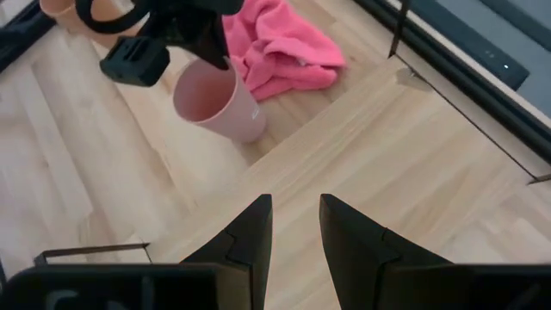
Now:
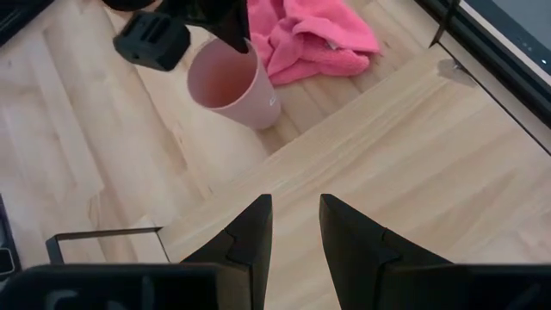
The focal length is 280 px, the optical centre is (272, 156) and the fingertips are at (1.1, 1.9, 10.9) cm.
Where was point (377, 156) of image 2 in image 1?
[347, 160]
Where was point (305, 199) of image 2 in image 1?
[284, 205]
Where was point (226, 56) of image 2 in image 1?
[207, 74]
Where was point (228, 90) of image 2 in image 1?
[210, 104]
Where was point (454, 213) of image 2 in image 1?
[421, 208]
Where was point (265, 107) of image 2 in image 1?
[247, 120]
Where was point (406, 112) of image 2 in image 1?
[371, 118]
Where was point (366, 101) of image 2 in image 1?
[335, 110]
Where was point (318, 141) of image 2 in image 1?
[293, 150]
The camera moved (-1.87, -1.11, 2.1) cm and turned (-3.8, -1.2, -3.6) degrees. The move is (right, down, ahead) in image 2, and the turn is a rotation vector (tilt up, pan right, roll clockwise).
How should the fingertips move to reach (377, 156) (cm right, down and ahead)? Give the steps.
Match in image 1: (347, 160)
Lens distortion: small
Corrected for the turn = (347, 160) rotated by (3.8, 1.2, 3.6) degrees = (354, 146)
Parallax in x = 354 − 377 = -23 px
Pixels from centre = 354 − 272 = 82 px
Depth = (focal length × move right − pixels from centre × move ahead) / parallax = (280 × (-1.87) − 82 × 2.1) / (-23) = (-523.6 − 172.2) / (-23) = -695.8 / (-23) = 30.3 cm
Right of the camera = (x − centre x) × depth / focal length = (377 − 272) × 30.3 / 280 = 11.4 cm
Down from the camera = (y − centre y) × depth / focal length = (156 − 156) × 30.3 / 280 = 0.0 cm
Offset = (right, down, depth) − fingertips = (11.4, 0.0, 30.3) − (1.1, 1.9, 10.9) = (10.3, -1.9, 19.4) cm
Would closing now pinch that exact spot? no
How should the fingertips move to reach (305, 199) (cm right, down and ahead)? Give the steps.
Match in image 1: (284, 205)
Lens distortion: small
Corrected for the turn = (284, 205) rotated by (3.8, 1.2, 3.6) degrees = (287, 187)
Parallax in x = 287 − 305 = -18 px
Pixels from centre = 287 − 272 = 15 px
Depth = (focal length × move right − pixels from centre × move ahead) / parallax = (280 × (-1.87) − 15 × 2.1) / (-18) = (-523.6 − 31.5) / (-18) = -555.1 / (-18) = 30.8 cm
Right of the camera = (x − centre x) × depth / focal length = (305 − 272) × 30.8 / 280 = 3.6 cm
Down from the camera = (y − centre y) × depth / focal length = (199 − 156) × 30.8 / 280 = 4.7 cm
Offset = (right, down, depth) − fingertips = (3.6, 4.7, 30.8) − (1.1, 1.9, 10.9) = (2.5, 2.8, 19.9) cm
Would closing now pinch that exact spot? no
